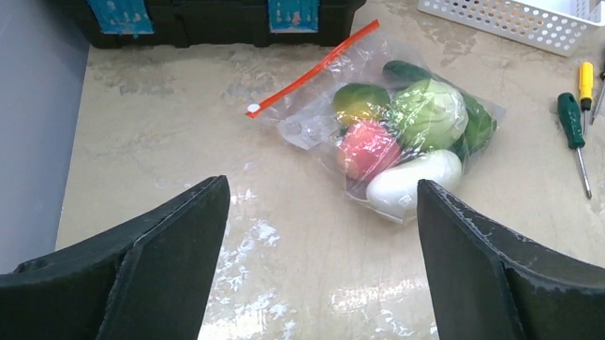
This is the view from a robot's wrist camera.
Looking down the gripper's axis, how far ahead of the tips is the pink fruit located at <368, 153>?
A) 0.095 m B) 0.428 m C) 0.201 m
C
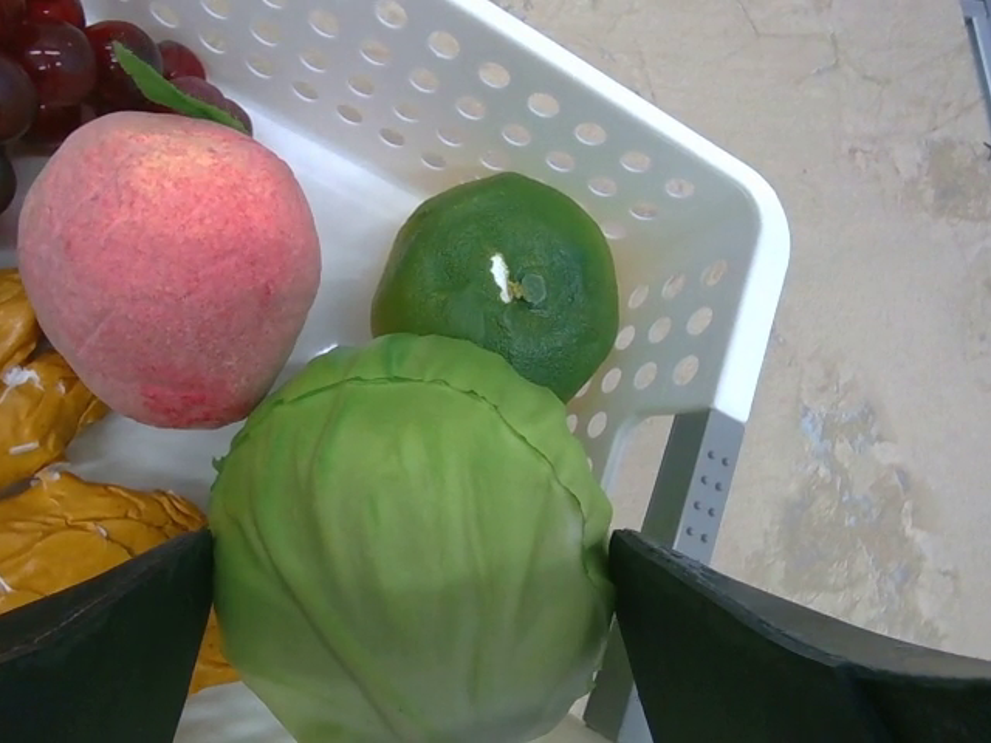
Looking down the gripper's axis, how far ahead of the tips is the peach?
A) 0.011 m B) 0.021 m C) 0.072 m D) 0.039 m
D
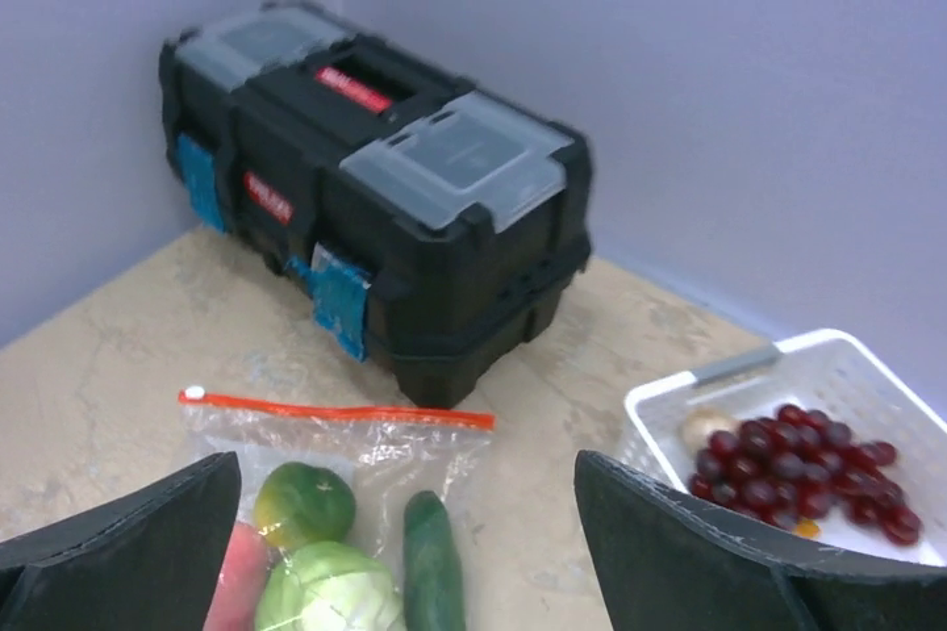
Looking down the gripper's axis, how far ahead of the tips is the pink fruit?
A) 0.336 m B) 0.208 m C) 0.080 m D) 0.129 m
C
